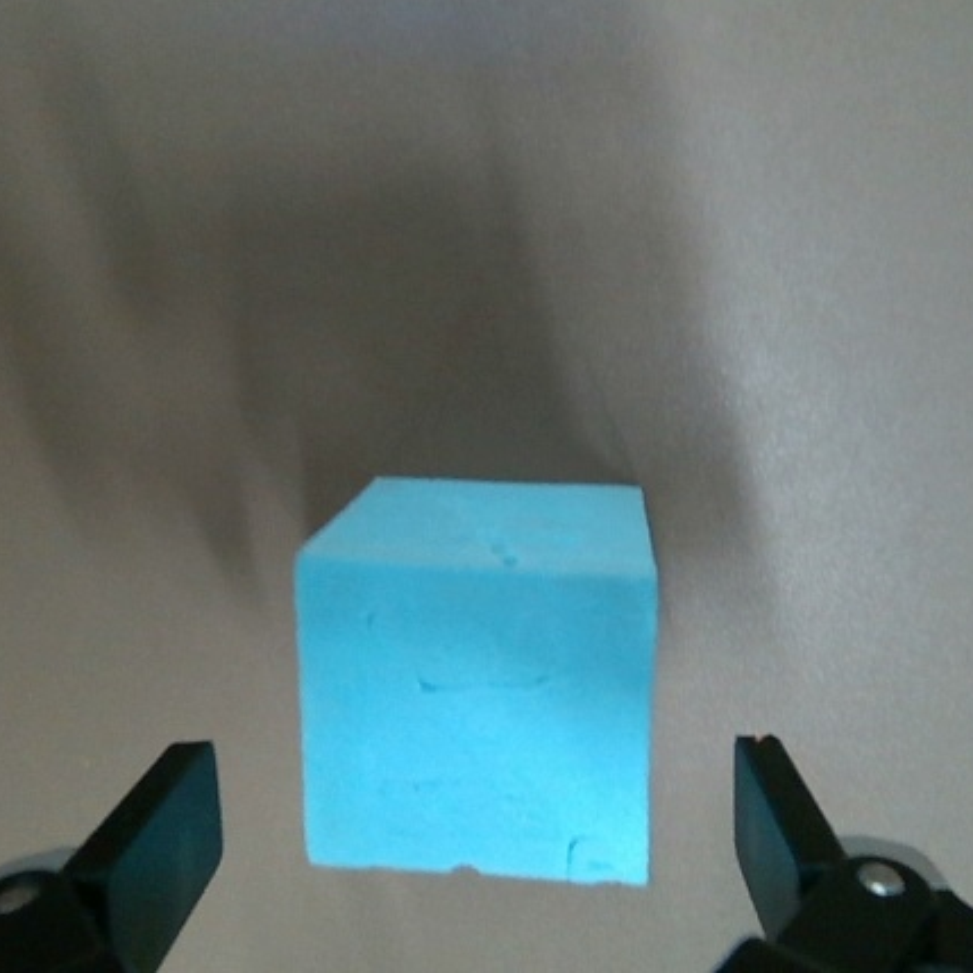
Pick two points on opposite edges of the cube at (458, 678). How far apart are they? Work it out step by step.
Actual size: about 5.9 cm
Endpoints: (301, 673), (652, 685)
Apparent size = sqrt((652 - 301)^2 + (685 - 673)^2) = 351 px
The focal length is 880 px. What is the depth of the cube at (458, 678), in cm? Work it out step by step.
Distance = focal length * actual size / apparent size = 880 * 5.9 / 351 = 14.8 cm
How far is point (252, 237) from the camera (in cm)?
19.2
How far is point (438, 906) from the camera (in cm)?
21.9
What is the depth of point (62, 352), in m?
0.200
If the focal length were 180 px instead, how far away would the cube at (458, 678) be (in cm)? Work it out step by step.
Distance = focal length * actual size / apparent size = 180 * 5.9 / 351 = 3.0 cm
